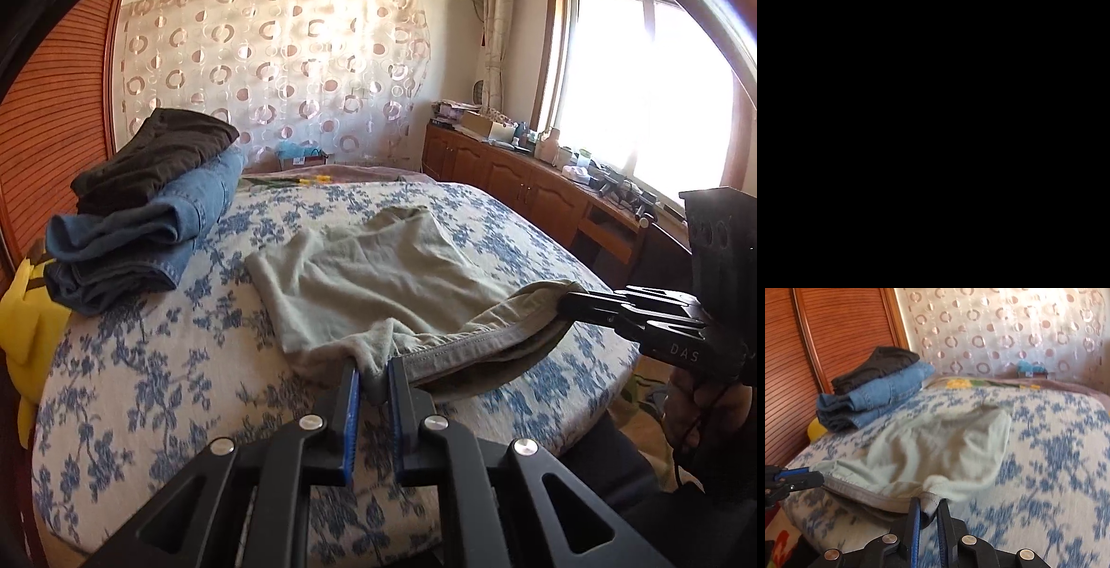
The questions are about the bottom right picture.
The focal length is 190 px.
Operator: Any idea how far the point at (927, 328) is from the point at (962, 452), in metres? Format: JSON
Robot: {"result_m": 2.258}
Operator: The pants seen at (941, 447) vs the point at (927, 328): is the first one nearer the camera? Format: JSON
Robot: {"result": true}
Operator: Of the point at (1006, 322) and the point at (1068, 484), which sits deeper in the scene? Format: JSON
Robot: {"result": "point at (1006, 322)"}
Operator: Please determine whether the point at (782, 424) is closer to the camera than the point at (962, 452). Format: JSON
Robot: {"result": false}
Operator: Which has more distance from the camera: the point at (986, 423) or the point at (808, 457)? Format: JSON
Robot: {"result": "point at (808, 457)"}
